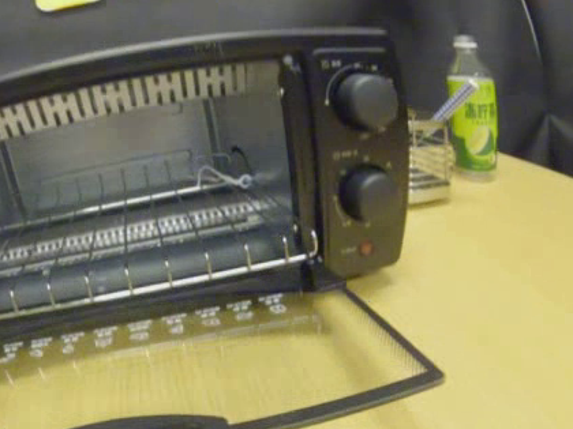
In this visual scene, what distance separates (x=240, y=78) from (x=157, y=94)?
0.043 metres

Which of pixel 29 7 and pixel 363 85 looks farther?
pixel 29 7

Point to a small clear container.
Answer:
(430, 161)

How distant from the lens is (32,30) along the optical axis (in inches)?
20.33

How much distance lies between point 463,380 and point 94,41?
621 millimetres

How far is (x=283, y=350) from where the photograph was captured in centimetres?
23.3

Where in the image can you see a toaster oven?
(130,175)

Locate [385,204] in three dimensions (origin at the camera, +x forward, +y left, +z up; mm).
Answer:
(264, -60, 8)

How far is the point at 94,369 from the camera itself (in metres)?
0.220

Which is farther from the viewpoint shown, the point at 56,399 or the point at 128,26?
the point at 128,26

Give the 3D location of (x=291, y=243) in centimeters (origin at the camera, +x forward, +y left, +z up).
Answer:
(27.5, -0.3, -2.0)

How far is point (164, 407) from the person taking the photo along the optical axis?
0.188 metres

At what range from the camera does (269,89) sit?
0.234 metres

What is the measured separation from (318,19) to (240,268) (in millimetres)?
566

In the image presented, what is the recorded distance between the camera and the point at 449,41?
75.9 cm

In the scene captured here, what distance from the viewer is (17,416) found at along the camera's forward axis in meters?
0.177

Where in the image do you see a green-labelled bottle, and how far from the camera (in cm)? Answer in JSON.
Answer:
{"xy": [472, 110], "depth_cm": 47.0}

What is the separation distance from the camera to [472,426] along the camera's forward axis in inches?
6.41

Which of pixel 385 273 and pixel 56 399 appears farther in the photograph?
pixel 385 273

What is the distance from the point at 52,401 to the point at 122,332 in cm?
7.6
